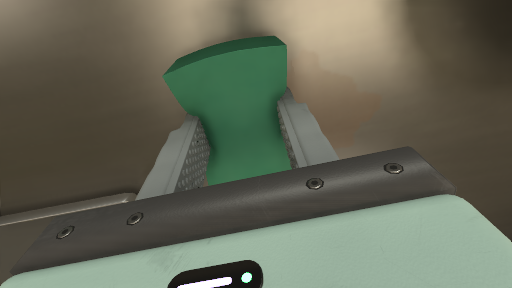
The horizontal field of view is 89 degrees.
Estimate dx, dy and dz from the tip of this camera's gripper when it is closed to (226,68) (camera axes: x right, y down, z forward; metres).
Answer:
(-0.006, -0.017, -0.046)

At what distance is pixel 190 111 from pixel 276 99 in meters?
0.05

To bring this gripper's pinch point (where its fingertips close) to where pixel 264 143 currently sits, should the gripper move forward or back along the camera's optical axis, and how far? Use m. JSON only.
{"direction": "back", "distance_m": 0.021}

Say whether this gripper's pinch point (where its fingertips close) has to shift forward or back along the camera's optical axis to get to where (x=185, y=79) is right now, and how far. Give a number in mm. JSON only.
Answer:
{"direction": "back", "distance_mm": 43}

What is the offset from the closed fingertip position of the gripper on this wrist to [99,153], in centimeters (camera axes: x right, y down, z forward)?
(-11.2, 3.1, 1.8)

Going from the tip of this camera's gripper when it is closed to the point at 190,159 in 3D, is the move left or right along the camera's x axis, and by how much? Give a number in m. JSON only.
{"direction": "left", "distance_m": 0.021}

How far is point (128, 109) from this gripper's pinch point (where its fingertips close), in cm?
8.1

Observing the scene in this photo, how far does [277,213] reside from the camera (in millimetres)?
63

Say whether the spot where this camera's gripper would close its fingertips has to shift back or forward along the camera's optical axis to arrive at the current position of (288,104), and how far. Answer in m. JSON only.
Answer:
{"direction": "back", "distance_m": 0.040}

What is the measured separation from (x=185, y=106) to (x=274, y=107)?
0.05 meters

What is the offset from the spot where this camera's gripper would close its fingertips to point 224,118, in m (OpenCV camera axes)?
(-0.009, 0.008, -0.031)

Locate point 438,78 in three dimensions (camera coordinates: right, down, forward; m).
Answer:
(0.129, -0.046, 0.183)

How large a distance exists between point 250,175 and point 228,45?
0.272 ft

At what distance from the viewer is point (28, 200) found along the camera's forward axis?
0.730 ft

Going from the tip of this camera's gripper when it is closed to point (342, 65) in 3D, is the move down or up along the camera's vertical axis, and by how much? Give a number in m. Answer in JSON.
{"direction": "up", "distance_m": 0.030}

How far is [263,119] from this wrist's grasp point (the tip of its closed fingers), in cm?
3.4

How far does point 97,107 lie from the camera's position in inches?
7.20

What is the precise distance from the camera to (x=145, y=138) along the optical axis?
197mm

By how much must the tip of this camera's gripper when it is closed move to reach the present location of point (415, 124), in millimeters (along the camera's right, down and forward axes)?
(134, 8, 18)

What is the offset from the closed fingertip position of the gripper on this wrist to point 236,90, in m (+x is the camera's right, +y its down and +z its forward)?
(-0.001, -0.006, -0.040)
